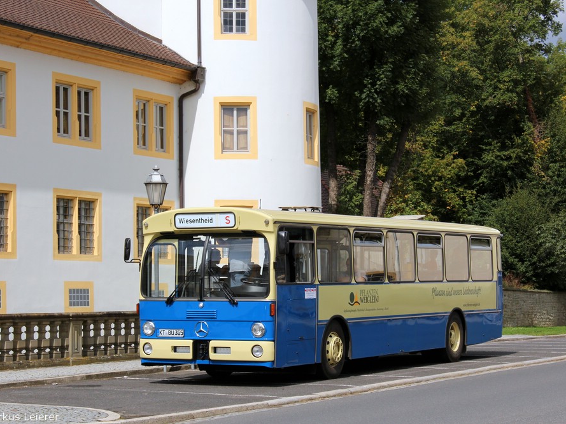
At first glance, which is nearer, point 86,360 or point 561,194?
point 86,360

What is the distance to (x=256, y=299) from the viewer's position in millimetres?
15704

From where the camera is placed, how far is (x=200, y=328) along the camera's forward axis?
16.0 m

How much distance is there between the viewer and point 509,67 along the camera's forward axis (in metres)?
57.8

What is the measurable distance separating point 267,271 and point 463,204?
153 ft

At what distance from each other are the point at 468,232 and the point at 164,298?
8.55m

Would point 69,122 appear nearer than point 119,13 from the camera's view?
Yes

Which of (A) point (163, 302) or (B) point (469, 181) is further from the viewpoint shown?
(B) point (469, 181)

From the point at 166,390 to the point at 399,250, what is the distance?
20.3 ft

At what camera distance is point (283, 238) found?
51.5ft

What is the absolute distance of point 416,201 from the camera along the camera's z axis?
60112mm

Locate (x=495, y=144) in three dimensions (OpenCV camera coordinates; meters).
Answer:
(12.59, -4.01, 58.79)

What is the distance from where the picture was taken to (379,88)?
38369 mm

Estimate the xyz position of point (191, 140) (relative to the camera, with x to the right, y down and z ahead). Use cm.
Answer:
(-289, -225, 3127)

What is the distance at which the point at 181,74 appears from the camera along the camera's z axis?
31.0 m

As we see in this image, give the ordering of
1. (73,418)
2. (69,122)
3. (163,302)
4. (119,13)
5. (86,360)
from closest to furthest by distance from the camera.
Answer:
(73,418) → (163,302) → (86,360) → (69,122) → (119,13)

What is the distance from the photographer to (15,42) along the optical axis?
25308 mm

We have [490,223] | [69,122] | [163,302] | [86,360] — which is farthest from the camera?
[490,223]

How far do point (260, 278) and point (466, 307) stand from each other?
7.87 meters

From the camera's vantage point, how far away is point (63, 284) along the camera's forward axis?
2624cm

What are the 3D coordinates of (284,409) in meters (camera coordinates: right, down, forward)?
(0.02, 2.57, 12.84)

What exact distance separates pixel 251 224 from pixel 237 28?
16.9 meters

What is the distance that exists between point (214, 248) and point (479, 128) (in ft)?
151
